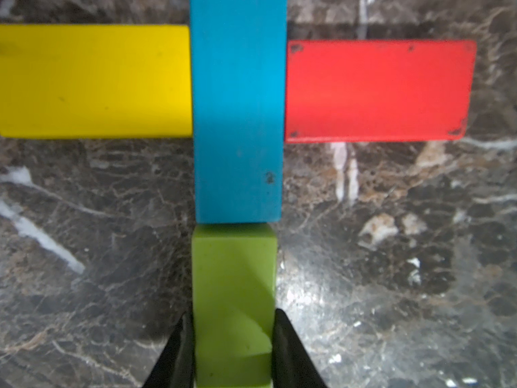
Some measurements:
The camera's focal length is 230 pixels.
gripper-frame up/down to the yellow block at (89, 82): Up 8.4 cm
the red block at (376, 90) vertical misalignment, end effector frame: Up 8.2 cm
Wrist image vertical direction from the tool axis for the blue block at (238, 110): Up
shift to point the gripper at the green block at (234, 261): Right 0.2 cm, then up 3.1 cm
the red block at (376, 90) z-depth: 7.2 cm
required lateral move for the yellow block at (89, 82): Left
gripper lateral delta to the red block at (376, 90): Right 4.7 cm
